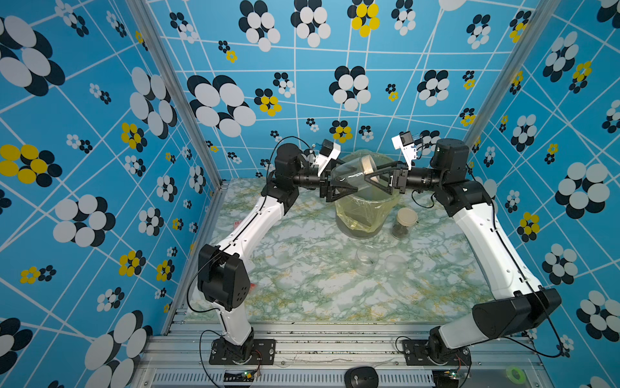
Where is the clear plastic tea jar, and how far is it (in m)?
(366, 256), 0.961 m
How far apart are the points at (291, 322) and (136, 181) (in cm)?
67.4
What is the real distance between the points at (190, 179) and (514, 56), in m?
1.281
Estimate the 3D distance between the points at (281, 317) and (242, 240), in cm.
45.1
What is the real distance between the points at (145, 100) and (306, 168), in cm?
57.7
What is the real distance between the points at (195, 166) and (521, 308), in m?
1.165
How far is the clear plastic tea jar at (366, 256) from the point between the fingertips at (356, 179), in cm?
42.2
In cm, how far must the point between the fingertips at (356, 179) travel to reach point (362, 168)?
5.8
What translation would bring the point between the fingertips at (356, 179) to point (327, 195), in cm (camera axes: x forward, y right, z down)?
-3.5, -8.2, 4.5
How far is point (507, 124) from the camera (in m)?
0.882
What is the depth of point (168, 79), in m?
0.833
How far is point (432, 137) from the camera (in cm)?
107.0
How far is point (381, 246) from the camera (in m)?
0.996
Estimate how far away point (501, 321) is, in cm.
42.2
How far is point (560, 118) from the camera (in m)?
0.678
